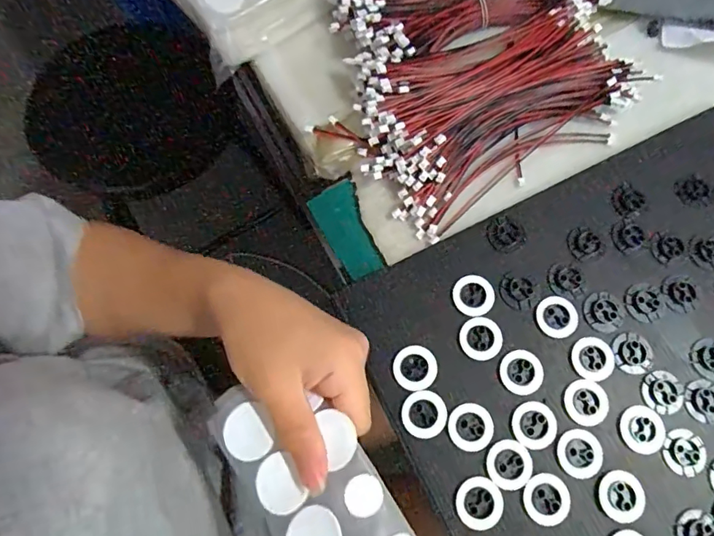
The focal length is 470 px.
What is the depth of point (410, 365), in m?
0.309
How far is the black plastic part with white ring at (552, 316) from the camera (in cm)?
32.5
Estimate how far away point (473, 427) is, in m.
0.297
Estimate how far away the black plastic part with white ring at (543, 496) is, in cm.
28.8
